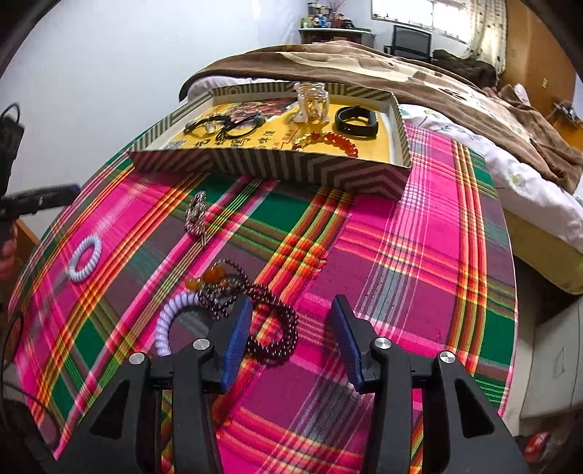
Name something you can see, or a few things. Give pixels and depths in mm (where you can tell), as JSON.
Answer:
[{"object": "striped tray", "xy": [276, 171], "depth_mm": 188}, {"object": "dark beaded bracelet", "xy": [269, 328]}, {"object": "red bead bracelet", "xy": [328, 141]}]

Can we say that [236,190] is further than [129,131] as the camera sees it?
No

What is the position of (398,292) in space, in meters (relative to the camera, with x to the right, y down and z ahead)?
(0.069, 0.030, 0.129)

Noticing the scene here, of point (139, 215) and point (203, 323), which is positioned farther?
point (139, 215)

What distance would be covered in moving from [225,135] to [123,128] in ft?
4.165

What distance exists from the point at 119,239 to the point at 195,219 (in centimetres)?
9.5

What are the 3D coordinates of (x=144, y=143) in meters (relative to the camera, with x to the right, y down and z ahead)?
(-0.205, -0.142, 0.244)

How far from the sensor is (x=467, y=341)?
3.98 inches

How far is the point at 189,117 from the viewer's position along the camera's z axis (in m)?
0.312

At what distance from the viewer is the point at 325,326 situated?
0.122 m

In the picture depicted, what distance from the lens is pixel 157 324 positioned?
12.0cm

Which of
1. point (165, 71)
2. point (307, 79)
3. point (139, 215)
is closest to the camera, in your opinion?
point (139, 215)

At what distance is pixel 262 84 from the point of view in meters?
0.319

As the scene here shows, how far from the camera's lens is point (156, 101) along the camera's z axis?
3.365 feet

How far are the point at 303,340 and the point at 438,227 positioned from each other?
138mm

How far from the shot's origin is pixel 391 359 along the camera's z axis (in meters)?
0.067

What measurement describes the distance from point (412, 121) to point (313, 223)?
45.4cm

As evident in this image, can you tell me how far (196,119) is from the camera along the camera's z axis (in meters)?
0.323
